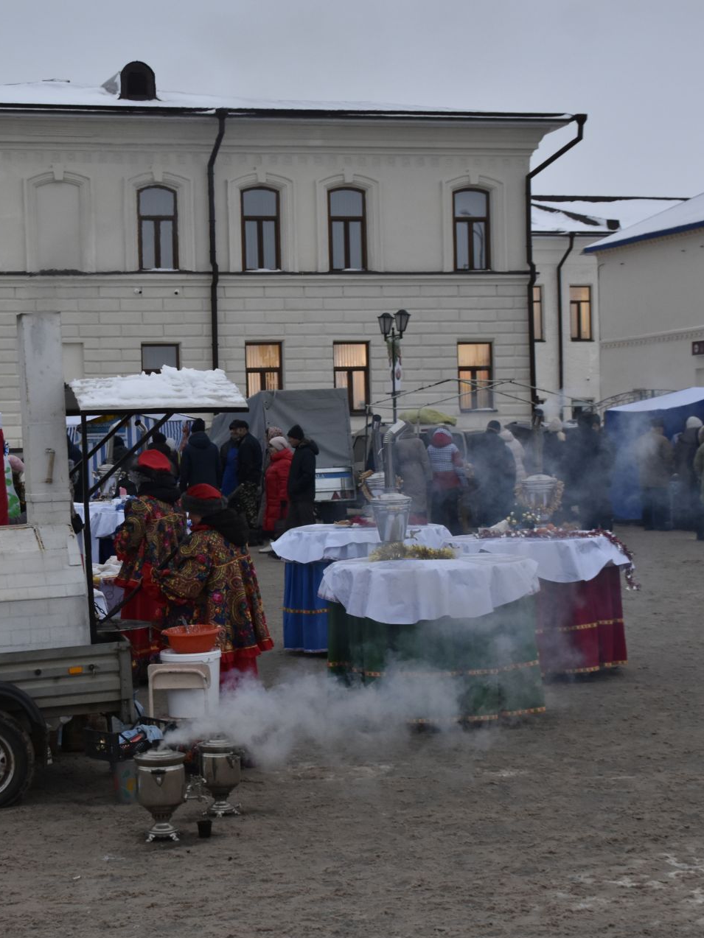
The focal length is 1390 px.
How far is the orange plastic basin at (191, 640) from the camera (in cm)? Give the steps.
Edge pixels: (162, 633), (220, 630)
Physical span ≈ 30.9 cm
Span in the image = √((220 - 162)² + (633 - 630)²) = 58 px
Distance = focal length · physical span / span in the image = 1390 · 30.9 / 58 = 740.5 cm
